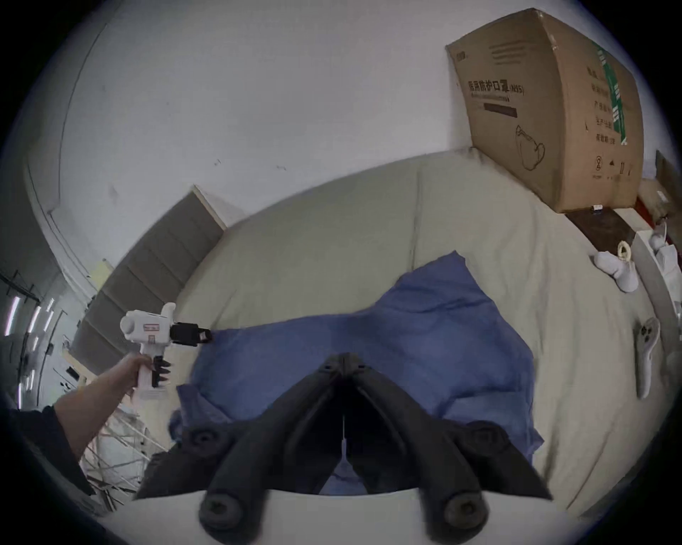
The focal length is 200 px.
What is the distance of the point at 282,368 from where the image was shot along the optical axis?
0.31 meters

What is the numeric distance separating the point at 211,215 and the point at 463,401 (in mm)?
1435

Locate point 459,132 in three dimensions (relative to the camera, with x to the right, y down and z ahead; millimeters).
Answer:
(532, -633, 659)

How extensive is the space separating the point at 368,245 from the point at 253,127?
861 mm

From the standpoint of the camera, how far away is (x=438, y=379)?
217mm

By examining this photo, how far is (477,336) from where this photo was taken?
22.8 cm

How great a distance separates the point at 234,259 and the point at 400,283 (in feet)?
2.23

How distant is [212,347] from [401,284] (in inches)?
18.44

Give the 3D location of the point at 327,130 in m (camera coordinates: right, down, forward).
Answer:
(-0.059, -0.638, 0.758)

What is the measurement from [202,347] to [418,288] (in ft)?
1.79

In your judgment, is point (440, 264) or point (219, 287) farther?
point (219, 287)

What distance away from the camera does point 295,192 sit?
1.01 meters

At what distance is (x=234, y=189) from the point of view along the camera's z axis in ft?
3.33

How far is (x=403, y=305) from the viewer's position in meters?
0.31

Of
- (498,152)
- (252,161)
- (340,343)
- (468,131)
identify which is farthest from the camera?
(252,161)

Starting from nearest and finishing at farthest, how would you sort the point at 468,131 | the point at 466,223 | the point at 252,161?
the point at 466,223, the point at 468,131, the point at 252,161

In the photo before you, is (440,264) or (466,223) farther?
(466,223)

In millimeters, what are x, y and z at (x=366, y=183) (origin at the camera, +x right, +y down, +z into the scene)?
(98, -348, 730)

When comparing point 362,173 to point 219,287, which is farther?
point 362,173

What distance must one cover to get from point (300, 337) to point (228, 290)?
381mm

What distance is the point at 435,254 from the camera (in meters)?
0.36

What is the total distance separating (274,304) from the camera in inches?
17.43

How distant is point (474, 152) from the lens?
0.62m
